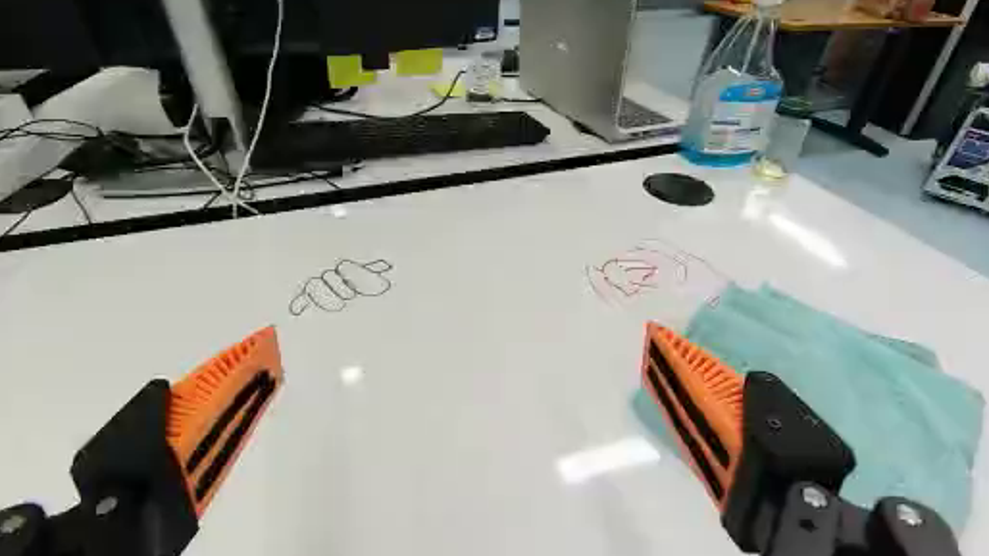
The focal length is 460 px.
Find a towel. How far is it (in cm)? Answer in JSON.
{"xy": [876, 403], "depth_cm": 32.1}
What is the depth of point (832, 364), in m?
0.333
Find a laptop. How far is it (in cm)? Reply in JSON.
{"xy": [582, 45], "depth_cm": 73.3}
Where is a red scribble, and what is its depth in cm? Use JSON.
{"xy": [645, 276], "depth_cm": 48.0}
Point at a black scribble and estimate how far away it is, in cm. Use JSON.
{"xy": [343, 287], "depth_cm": 45.7}
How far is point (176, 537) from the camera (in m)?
0.118
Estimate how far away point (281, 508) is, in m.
0.283
